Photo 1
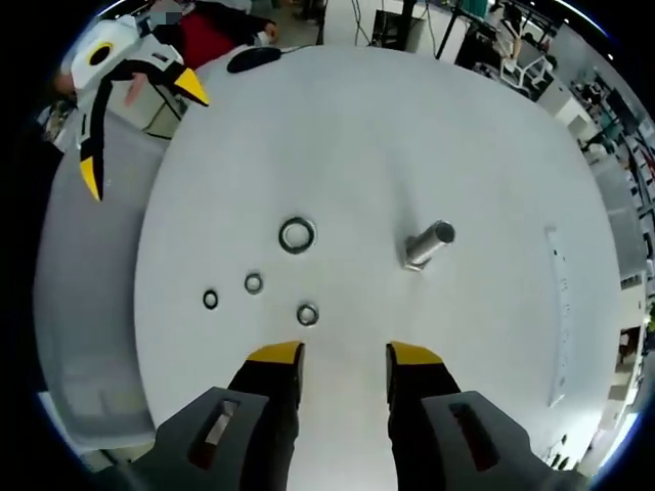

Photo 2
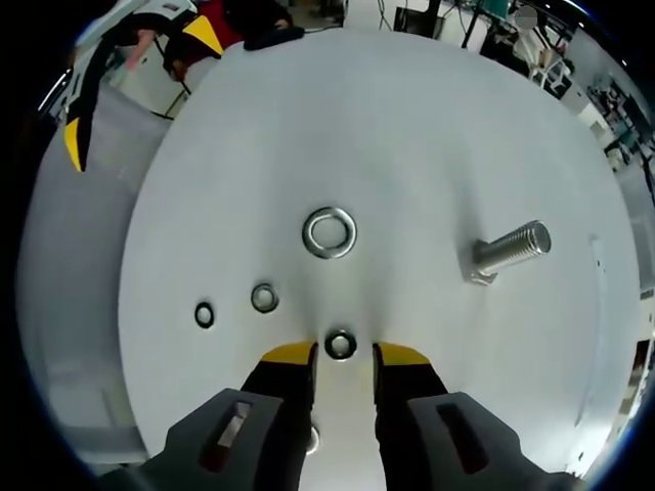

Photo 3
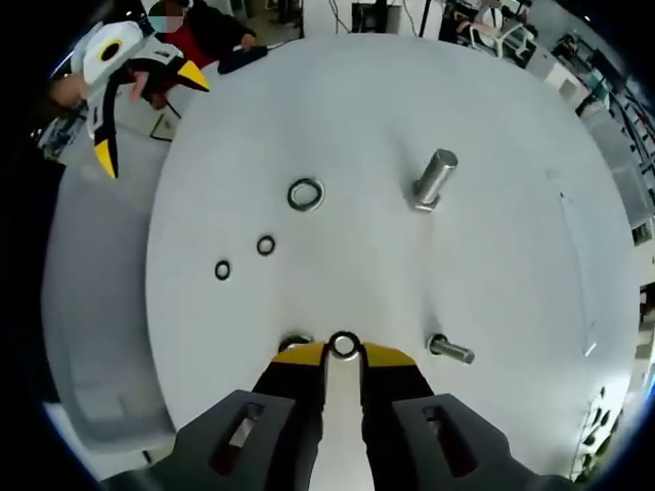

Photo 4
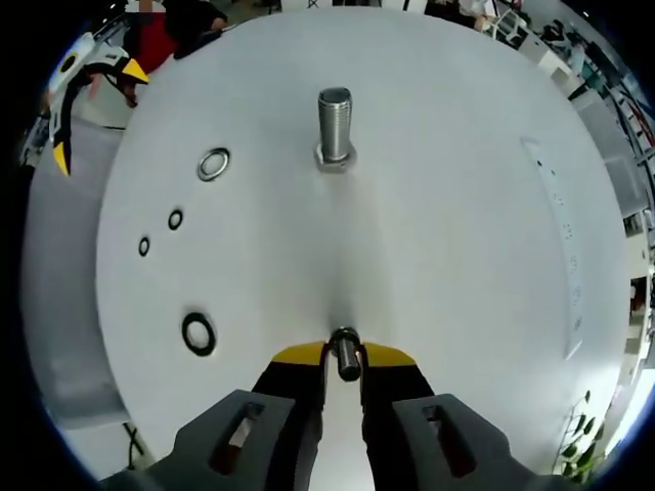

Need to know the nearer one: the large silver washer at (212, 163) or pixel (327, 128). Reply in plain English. Pretty sure it's pixel (327, 128).
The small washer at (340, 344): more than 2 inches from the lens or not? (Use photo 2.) yes
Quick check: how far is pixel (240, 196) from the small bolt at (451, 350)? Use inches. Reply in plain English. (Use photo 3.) roughly 8.9 inches
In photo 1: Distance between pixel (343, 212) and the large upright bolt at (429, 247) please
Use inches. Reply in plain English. Estimated: 3.5 inches.
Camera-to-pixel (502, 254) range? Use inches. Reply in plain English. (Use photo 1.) Close to 7.8 inches.
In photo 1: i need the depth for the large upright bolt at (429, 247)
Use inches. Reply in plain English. Somewhere near 5.7 inches.
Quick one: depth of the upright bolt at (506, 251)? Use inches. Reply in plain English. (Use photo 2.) 3.5 inches from the camera.
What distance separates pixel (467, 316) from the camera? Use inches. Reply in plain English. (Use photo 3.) It's roughly 6.2 inches from the lens.
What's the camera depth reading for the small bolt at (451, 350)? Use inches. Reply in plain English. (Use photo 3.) Close to 4.8 inches.
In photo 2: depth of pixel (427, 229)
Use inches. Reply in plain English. Looks like 5.5 inches.
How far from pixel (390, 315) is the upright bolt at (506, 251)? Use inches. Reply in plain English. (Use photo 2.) roughly 3.1 inches
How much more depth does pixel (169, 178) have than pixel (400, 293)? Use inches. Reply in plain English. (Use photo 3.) by 2.0 inches
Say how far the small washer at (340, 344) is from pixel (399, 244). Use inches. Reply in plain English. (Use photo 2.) Close to 2.9 inches.
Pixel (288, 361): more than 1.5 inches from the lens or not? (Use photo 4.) yes
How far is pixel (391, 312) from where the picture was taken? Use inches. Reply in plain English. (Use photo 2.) I'd say 4.9 inches.
